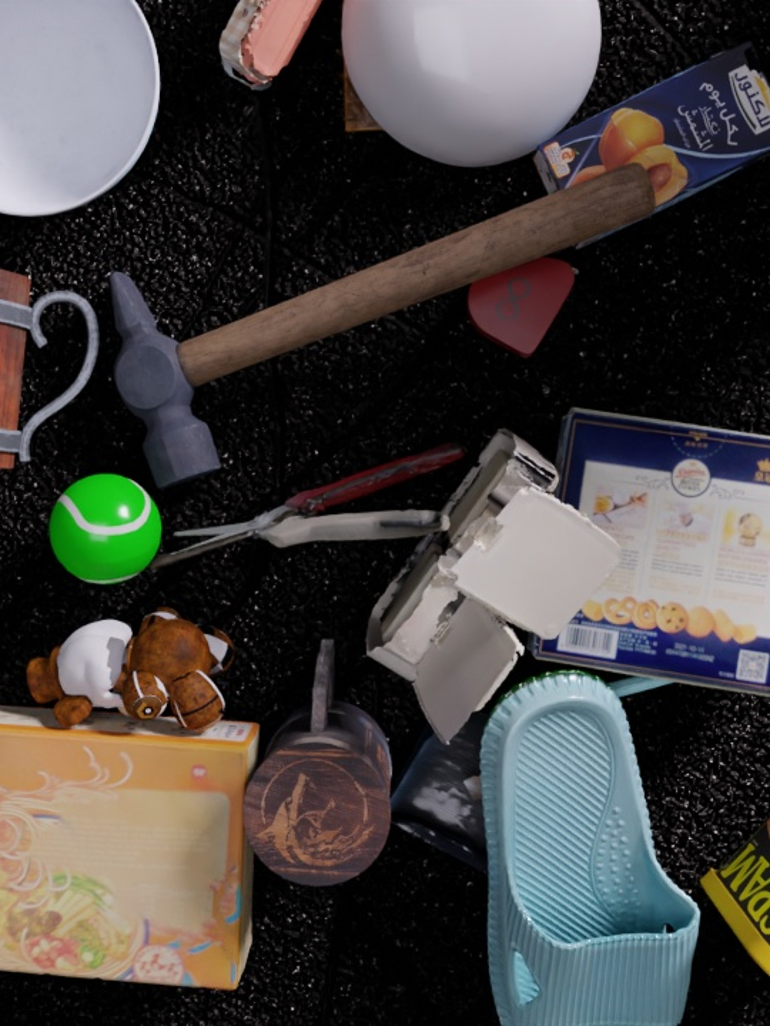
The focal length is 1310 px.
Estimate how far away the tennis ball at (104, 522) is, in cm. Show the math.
Edges: (48, 530), (162, 530)
Actual size ~ 6.7 cm
Size in pixels = 162 - 48 = 114 px
Depth = focal length * actual size / size in pixels = 1310 * 6.7 / 114 = 77.0 cm
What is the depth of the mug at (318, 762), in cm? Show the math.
Edges: (330, 640), (304, 885)
Actual size ~ 14.2 cm
Size in pixels = sqrt((330 - 304)**2 + (885 - 640)**2) = 246 px
Depth = focal length * actual size / size in pixels = 1310 * 14.2 / 246 = 75.6 cm
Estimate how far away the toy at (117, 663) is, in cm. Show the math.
Edges: (27, 663), (224, 671)
Actual size ~ 11.6 cm
Size in pixels = sqrt((224 - 27)**2 + (671 - 663)**2) = 197 px
Depth = focal length * actual size / size in pixels = 1310 * 11.6 / 197 = 77.1 cm
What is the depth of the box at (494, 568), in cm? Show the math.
Edges: (556, 468), (376, 662)
Actual size ~ 14.1 cm
Size in pixels = sqrt((556 - 376)**2 + (662 - 468)**2) = 265 px
Depth = focal length * actual size / size in pixels = 1310 * 14.1 / 265 = 69.7 cm
